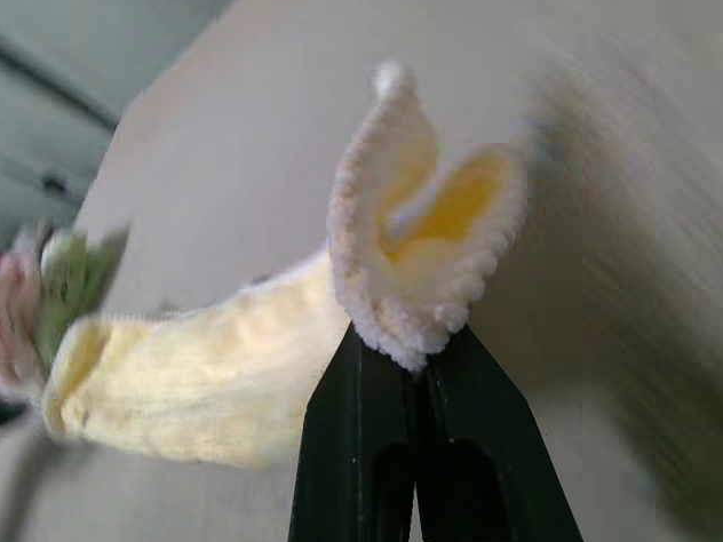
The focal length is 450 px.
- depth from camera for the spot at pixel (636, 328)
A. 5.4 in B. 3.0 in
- A
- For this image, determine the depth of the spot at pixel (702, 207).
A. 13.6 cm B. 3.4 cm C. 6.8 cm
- A
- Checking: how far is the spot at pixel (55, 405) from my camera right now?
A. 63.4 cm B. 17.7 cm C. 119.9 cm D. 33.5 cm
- D
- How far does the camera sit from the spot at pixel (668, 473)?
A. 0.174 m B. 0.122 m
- B
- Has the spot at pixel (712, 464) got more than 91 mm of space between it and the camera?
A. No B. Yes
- B
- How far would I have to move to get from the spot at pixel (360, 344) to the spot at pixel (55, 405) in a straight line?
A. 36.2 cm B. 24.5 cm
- A
